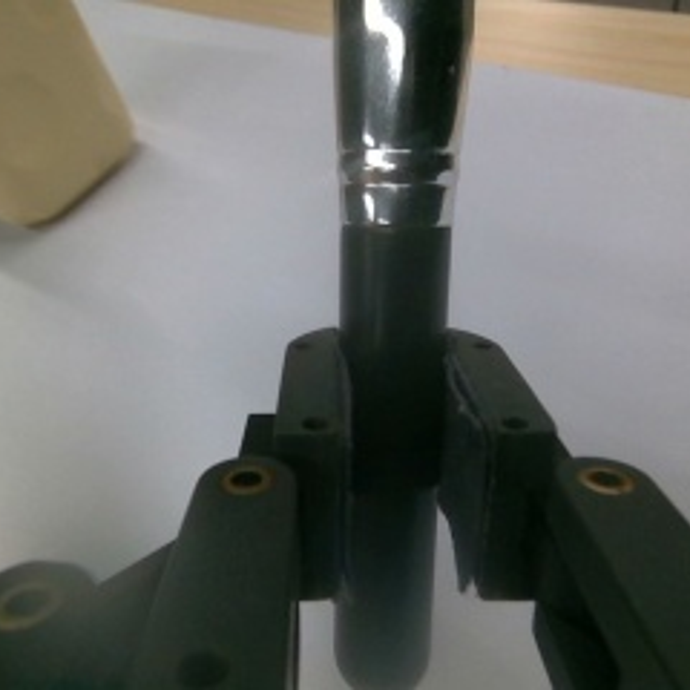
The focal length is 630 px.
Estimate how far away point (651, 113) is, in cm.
25.1
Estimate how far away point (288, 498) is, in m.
0.061
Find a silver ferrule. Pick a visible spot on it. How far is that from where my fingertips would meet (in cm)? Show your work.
Where the fingertips would meet: pixel (381, 392), depth ≈ 11.2 cm
Silver ferrule: pixel (403, 35), depth ≈ 7.5 cm
Forward = object depth − fingertip depth = 7.5 − 11.2 = -3.7 cm
Right of the fingertips ≈ 0.0 cm
Down from the fingertips ≈ -4.5 cm
Total distance = √(forward² + right² + down²) = √((-3.7)² + 0.0² + (-4.5)²) = 5.8 cm
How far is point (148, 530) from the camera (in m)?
0.187
